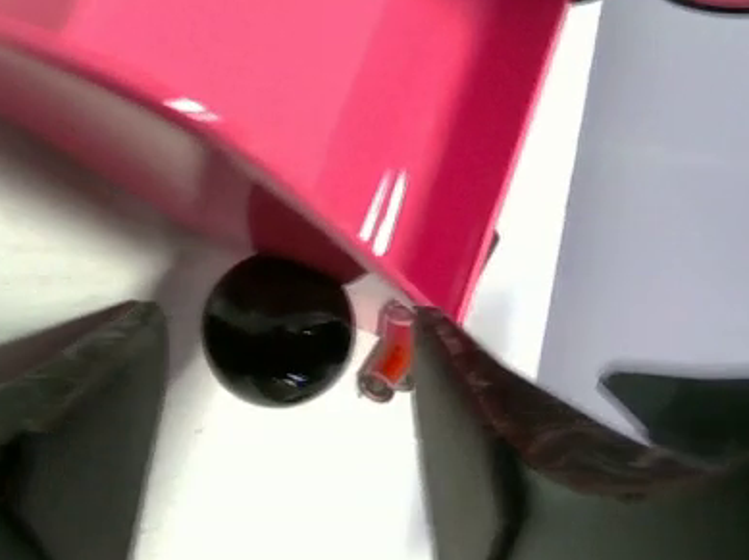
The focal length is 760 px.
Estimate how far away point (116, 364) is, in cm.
11.4
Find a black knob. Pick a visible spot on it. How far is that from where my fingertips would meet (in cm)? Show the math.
Where the fingertips would meet: at (283, 321), depth ≈ 14.9 cm
Black knob: at (276, 324), depth ≈ 14.0 cm
Ahead = object depth − fingertip depth = 14.0 − 14.9 = -0.9 cm
Right of the fingertips ≈ -0.1 cm
Down from the fingertips ≈ 0.0 cm
Distance = √(ahead² + right² + down²) = √((-0.9)² + (-0.1)² + 0.0²) = 0.9 cm
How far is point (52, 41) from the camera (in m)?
0.074
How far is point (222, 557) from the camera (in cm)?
19.7
